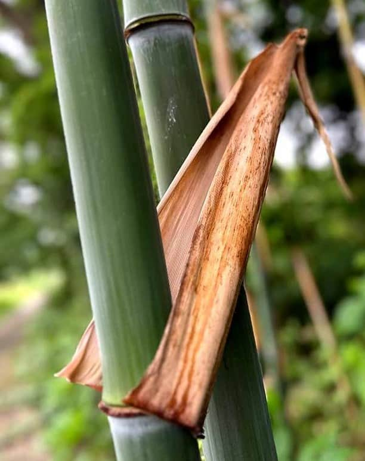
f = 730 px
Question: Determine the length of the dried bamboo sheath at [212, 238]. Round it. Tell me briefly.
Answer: close to 9 inches

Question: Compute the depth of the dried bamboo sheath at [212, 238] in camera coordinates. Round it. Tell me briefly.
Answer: Maybe 16 inches.

